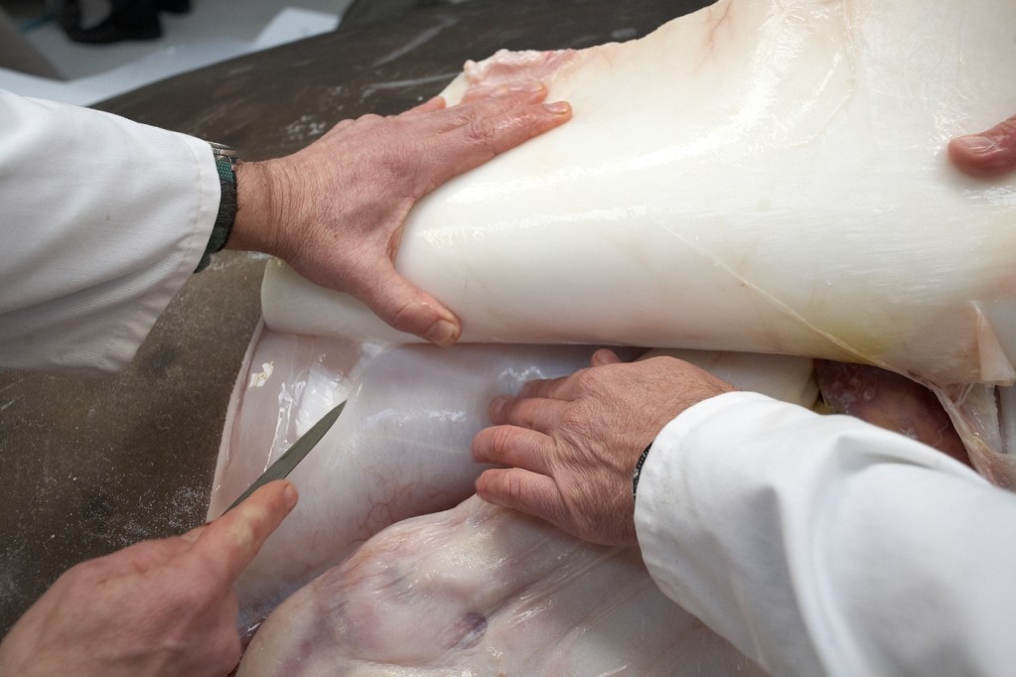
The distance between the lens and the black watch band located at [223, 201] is 585 millimeters.
